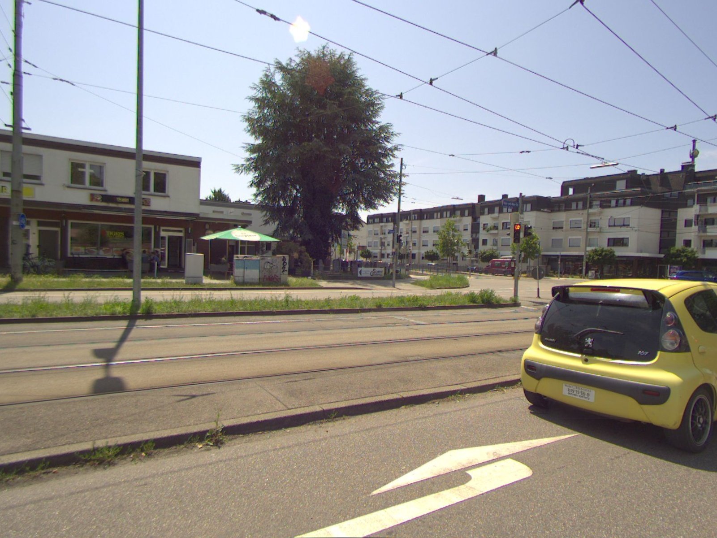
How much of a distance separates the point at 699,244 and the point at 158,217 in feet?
219

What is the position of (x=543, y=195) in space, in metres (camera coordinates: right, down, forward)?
(30.83, -11.73, 74.54)

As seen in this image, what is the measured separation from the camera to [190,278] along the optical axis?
840 inches

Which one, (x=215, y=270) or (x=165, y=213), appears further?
(x=215, y=270)

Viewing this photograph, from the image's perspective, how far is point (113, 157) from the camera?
955 inches

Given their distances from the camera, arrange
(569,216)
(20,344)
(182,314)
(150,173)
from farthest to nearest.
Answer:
(569,216) → (150,173) → (182,314) → (20,344)

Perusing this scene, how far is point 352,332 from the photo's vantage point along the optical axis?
8.85m

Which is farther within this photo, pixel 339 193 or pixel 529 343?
pixel 339 193

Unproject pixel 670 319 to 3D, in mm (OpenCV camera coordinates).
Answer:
(2787, 433, 4025)

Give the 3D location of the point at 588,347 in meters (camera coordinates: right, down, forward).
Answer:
(2.20, 0.72, 4.29)

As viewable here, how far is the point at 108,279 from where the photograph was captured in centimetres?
1896

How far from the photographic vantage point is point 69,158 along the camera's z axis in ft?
76.3

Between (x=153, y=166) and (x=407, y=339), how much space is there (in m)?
22.5

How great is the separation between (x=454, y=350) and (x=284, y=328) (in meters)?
3.47

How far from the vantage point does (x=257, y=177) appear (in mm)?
39585

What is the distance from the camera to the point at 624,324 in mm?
4078

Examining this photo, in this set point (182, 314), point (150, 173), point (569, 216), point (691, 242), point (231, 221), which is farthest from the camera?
point (569, 216)

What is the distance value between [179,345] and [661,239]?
2975 inches

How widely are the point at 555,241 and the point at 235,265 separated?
64326 millimetres

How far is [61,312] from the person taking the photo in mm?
8816

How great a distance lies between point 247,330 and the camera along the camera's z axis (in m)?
8.63

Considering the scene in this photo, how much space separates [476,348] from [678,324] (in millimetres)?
4014

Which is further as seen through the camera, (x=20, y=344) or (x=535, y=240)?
(x=535, y=240)
